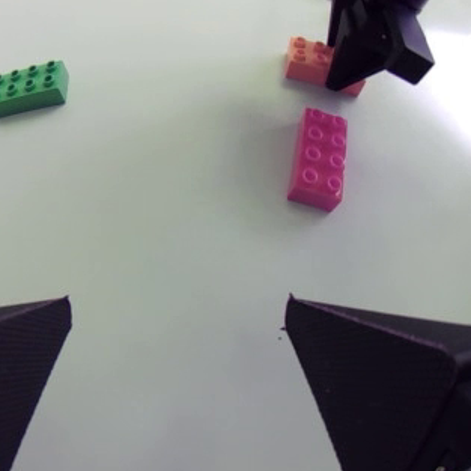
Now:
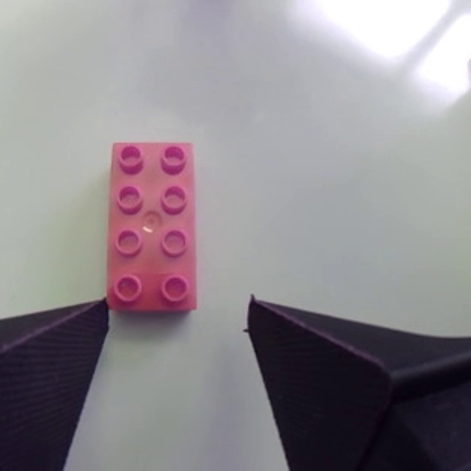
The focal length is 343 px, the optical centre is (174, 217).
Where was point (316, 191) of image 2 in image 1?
[407, 172]
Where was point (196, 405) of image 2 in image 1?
[324, 273]
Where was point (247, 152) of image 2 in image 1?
[371, 139]
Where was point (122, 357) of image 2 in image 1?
[286, 229]
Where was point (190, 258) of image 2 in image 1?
[342, 173]
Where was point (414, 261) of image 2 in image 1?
[461, 235]
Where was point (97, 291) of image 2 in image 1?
[278, 186]
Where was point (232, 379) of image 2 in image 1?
[348, 263]
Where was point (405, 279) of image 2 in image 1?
[454, 243]
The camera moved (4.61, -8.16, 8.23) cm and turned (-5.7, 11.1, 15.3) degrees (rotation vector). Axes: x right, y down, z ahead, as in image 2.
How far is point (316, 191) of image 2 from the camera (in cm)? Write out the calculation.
In image 1: (407, 172)
Lens distortion: too large to triangulate
Estimated depth ≈ 14.9 cm
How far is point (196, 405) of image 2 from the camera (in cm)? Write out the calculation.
In image 1: (324, 273)
Lens distortion: too large to triangulate
Estimated depth ≈ 12.3 cm
